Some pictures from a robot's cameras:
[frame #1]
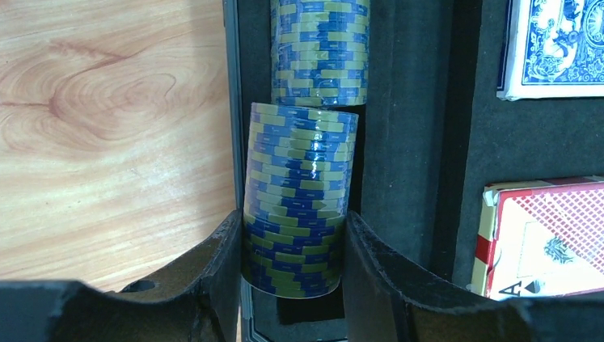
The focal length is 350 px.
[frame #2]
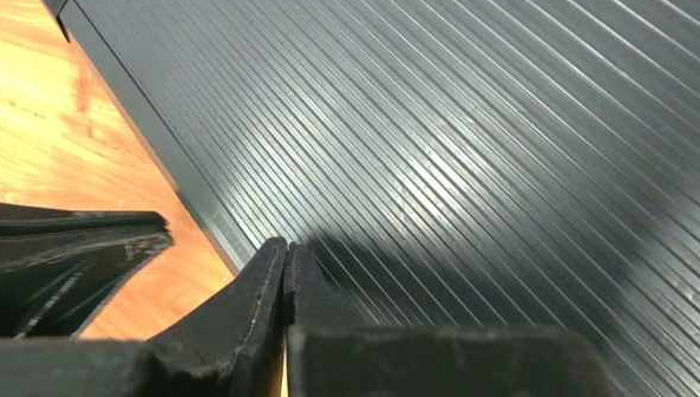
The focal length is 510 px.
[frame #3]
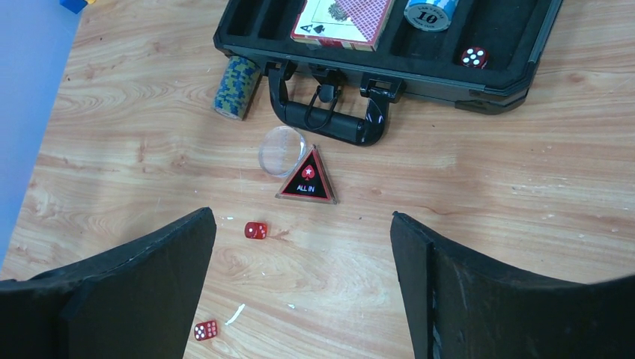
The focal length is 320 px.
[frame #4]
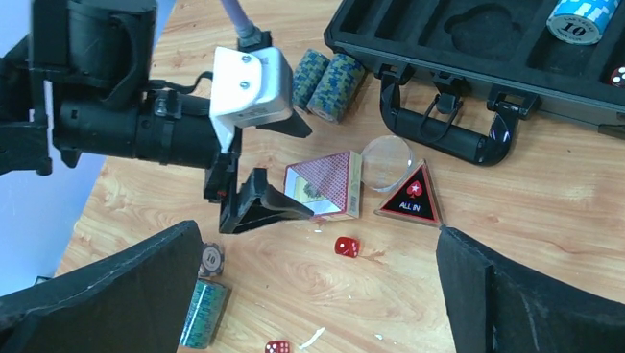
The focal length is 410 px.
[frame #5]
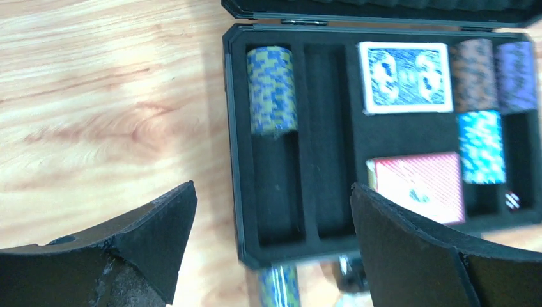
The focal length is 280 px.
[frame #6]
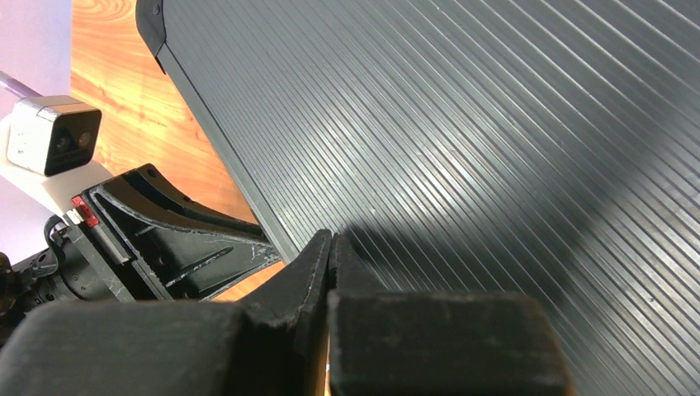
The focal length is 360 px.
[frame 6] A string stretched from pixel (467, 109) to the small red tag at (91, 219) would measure 0.220m.
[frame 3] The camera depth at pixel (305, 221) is 0.332m.
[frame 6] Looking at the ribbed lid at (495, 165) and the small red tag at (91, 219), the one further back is the small red tag.
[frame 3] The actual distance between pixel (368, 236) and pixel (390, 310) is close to 0.066m.
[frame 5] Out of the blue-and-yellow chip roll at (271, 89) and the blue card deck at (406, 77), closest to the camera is the blue-and-yellow chip roll.
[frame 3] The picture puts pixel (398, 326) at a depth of 0.270m.
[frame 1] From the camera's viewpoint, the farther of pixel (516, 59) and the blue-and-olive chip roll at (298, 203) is pixel (516, 59).
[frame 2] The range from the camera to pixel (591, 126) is 0.112m.
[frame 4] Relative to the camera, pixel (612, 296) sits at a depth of 0.267m.
